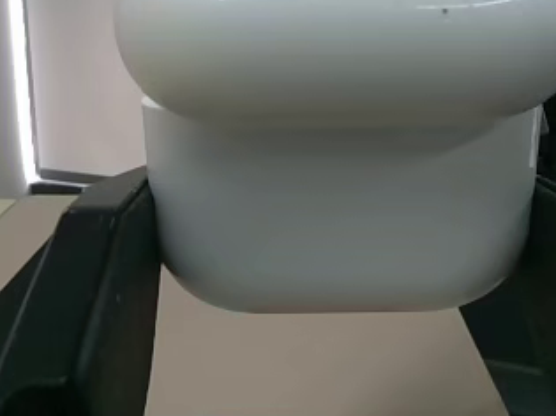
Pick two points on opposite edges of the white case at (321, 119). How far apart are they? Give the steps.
True size ≈ 4.9 cm
Edge pixels: (144, 123), (539, 115)
Apparent size = √((539 − 144)² + (123 − 115)²) = 395 px
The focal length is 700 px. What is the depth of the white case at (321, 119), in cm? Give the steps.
Distance = focal length × true size ÷ apparent size = 700 × 4.9 ÷ 395 = 8.7 cm
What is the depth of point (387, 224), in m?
0.090
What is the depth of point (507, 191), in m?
0.088
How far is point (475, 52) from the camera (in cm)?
7.1
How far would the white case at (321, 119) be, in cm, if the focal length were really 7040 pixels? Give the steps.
Distance = focal length × true size ÷ apparent size = 7040 × 4.9 ÷ 395 = 87.3 cm
